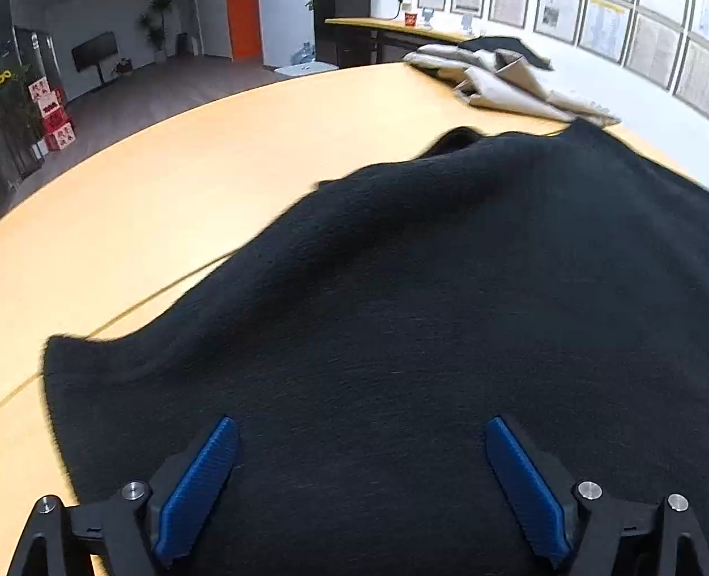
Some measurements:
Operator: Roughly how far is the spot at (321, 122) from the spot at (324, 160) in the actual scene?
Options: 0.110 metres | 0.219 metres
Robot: 0.110 metres
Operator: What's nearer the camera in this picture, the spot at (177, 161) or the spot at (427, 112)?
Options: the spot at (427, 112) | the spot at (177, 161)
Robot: the spot at (177, 161)
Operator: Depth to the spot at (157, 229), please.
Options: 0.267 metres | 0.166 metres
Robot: 0.267 metres
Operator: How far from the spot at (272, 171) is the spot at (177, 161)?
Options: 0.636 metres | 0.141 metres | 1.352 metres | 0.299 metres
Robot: 0.141 metres
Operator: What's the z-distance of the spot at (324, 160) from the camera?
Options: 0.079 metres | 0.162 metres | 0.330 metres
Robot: 0.330 metres
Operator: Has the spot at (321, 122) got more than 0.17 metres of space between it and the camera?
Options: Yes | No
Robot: Yes
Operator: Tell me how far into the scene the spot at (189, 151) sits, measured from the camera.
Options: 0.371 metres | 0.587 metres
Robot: 0.371 metres
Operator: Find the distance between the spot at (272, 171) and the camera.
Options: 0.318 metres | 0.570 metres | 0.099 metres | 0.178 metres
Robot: 0.318 metres
